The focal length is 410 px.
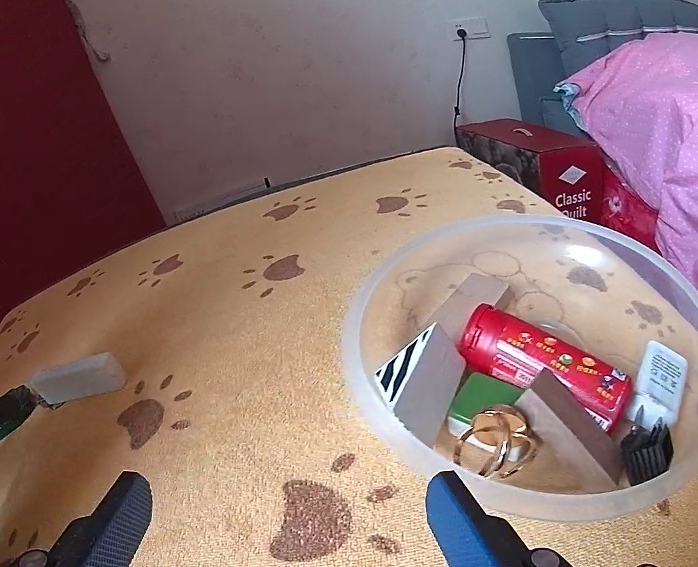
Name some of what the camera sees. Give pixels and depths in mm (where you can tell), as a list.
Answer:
- clear plastic bowl (358, 322)
- red can (541, 362): 176 mm
- white adapter (658, 382)
- brown block (571, 422): 146 mm
- striped grey block (421, 389): 174 mm
- red box (568, 189): 1135 mm

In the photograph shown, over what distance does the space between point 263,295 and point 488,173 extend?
30.9cm

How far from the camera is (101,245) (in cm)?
99.0

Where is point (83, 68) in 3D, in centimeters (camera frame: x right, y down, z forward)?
(-89.6, -84.5, 111.5)

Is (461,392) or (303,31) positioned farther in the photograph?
(303,31)

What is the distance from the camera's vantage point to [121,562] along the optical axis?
0.070m

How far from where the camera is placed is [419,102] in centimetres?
150.4

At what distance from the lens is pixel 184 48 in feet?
4.185

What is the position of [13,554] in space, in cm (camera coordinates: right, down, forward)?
(-21.8, 16.8, 15.6)

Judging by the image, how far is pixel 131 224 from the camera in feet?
4.061

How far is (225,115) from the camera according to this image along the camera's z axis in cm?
143.7

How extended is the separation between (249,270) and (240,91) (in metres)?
1.289

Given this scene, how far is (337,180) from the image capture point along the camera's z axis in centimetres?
53.0

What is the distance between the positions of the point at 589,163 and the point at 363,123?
32.97 inches

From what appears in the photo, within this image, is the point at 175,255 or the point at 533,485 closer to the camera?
the point at 533,485

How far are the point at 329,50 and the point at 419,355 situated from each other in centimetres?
150.8

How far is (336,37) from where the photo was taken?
53.17 inches

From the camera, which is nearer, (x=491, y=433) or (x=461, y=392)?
(x=491, y=433)
